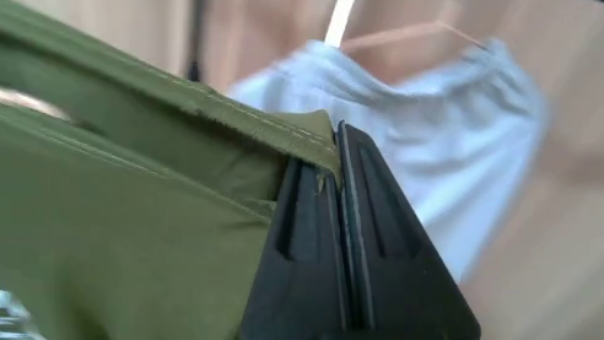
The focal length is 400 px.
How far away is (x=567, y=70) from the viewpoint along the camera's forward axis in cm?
63.3

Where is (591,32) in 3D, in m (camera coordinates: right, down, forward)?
(0.441, -0.209, 0.587)

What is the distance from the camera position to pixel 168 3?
0.869 m

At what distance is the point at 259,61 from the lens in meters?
0.858

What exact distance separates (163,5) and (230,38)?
17.6 centimetres

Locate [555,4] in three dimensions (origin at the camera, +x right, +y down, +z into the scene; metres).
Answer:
(0.385, -0.251, 0.584)

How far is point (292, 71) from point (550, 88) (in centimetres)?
50.9

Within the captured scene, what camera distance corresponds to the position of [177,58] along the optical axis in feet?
3.144

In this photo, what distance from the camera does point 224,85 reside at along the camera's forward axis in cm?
94.9

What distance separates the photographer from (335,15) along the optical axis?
0.727 meters

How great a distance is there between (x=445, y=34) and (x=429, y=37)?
0.088ft

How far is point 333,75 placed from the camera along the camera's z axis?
38.2 centimetres

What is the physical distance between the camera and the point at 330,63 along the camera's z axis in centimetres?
37.9

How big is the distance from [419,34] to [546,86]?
0.230 metres

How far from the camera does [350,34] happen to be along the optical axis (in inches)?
29.11

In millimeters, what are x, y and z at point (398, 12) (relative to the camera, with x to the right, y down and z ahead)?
(170, -275, 682)
